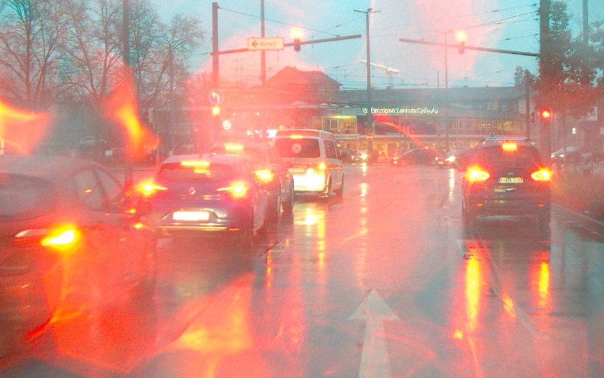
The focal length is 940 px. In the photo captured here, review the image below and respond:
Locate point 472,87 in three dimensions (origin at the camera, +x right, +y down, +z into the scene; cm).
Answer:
(354, -200, 1929)

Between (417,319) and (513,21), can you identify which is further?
(513,21)

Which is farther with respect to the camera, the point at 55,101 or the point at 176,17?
the point at 176,17

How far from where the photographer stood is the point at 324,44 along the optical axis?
3912cm

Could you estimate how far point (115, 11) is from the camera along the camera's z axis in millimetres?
38453

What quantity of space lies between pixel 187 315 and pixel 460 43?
26775mm

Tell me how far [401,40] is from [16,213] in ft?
109

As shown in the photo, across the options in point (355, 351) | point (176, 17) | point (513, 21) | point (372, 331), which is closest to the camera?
point (355, 351)

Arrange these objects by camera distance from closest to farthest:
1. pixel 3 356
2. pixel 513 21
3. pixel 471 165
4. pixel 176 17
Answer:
pixel 3 356
pixel 513 21
pixel 471 165
pixel 176 17

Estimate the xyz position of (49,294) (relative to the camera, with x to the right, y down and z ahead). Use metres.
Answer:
(-1.80, 0.71, 6.97)

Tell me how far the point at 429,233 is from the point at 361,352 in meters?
12.0

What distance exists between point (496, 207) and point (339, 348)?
40.1 feet

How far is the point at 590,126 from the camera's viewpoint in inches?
570

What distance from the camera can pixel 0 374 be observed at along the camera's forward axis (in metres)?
6.89

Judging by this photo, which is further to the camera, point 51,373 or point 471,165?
point 471,165

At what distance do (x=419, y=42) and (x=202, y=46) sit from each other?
9.02 meters

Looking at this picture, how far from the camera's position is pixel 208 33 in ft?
128

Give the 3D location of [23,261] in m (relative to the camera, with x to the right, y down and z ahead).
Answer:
(-1.98, 0.49, 6.97)

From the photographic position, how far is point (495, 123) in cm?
1907

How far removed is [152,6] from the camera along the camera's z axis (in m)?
38.6

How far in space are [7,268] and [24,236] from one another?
246 mm

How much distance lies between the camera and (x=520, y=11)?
569 inches

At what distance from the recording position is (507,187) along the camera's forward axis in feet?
62.4
